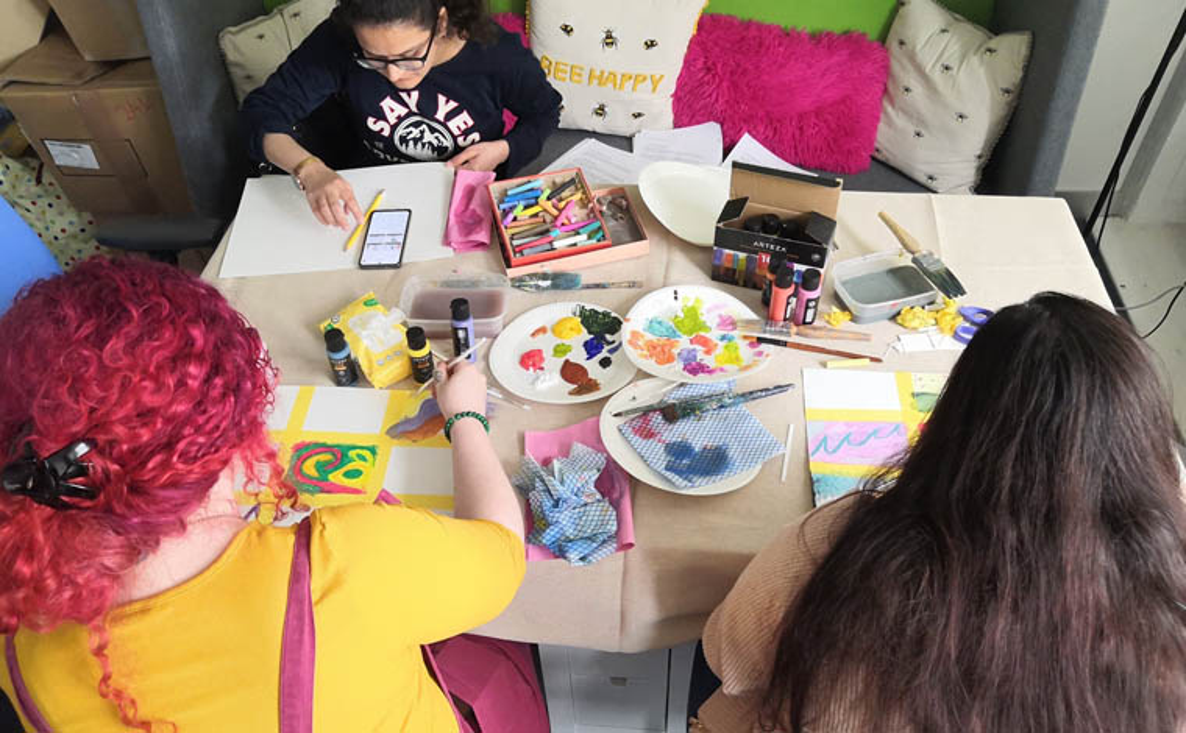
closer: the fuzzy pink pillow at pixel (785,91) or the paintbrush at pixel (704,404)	paintbrush
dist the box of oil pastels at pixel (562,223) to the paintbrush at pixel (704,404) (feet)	1.4
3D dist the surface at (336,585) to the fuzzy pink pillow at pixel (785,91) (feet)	5.5
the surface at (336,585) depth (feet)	3.6
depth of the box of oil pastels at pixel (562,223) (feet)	5.8
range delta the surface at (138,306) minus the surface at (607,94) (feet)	-4.6
